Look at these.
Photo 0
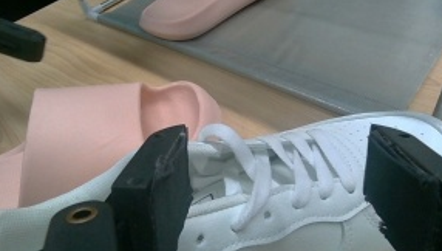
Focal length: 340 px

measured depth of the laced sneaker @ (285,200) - 15 cm
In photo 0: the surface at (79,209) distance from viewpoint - 7 cm
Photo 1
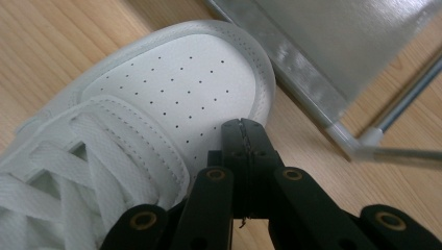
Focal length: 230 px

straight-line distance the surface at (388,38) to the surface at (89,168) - 22 cm
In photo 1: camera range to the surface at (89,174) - 9 cm
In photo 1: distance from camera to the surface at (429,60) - 18 cm
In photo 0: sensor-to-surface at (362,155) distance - 18 cm
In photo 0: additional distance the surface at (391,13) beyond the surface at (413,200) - 30 cm
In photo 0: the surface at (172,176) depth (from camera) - 8 cm
